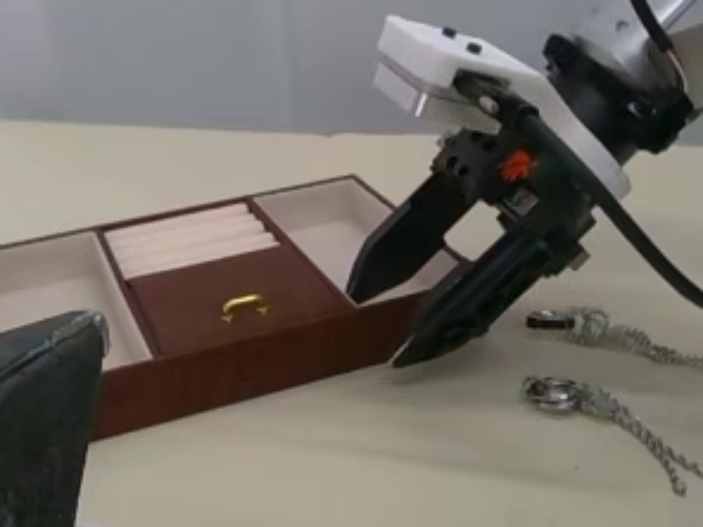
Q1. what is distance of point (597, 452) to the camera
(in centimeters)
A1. 33.7cm

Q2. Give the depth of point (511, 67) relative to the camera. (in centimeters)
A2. 33.7cm

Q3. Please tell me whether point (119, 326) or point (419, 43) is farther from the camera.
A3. point (119, 326)

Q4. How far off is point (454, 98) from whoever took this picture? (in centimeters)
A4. 34.5cm

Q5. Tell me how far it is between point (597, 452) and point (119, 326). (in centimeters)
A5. 21.4cm

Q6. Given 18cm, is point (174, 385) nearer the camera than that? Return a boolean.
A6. false

